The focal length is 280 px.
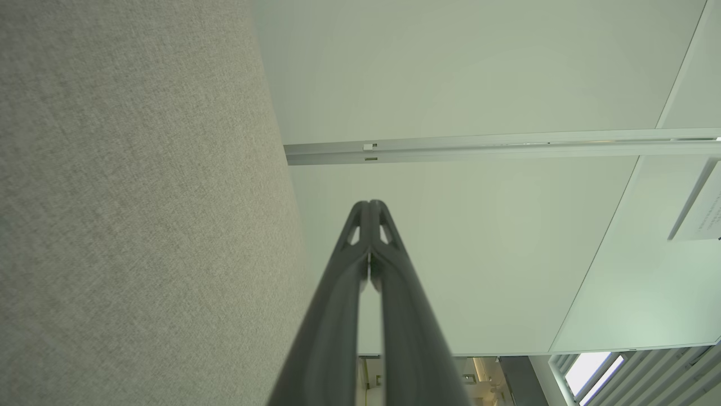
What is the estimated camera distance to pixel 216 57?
0.239m

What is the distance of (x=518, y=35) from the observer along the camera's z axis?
561 mm

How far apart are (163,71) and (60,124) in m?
0.078

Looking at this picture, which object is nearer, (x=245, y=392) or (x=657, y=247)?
(x=245, y=392)

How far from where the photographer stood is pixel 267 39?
61.1 cm

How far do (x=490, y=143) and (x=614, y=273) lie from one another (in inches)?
26.29

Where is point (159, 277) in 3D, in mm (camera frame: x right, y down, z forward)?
(-132, 55, 172)

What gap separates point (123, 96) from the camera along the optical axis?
5.88 inches

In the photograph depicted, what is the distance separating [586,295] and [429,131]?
826 mm

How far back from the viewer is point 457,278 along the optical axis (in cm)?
92.6

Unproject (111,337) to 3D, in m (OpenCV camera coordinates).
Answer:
(-0.137, 0.079, 0.139)

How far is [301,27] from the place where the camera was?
0.597 meters

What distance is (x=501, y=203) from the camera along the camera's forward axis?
0.768m

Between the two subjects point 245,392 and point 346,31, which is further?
point 346,31

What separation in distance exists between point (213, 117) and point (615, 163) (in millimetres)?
893

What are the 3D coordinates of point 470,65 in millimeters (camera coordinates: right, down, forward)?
(233, -279, 599)

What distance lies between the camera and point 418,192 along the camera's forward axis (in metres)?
0.780

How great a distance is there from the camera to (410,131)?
27.66 inches

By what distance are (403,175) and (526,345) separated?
92.2 centimetres

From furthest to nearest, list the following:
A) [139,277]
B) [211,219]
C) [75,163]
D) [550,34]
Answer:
[550,34] → [211,219] → [139,277] → [75,163]

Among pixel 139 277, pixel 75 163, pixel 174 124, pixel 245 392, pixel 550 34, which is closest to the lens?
pixel 75 163

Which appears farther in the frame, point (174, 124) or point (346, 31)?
point (346, 31)

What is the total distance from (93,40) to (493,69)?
658 millimetres
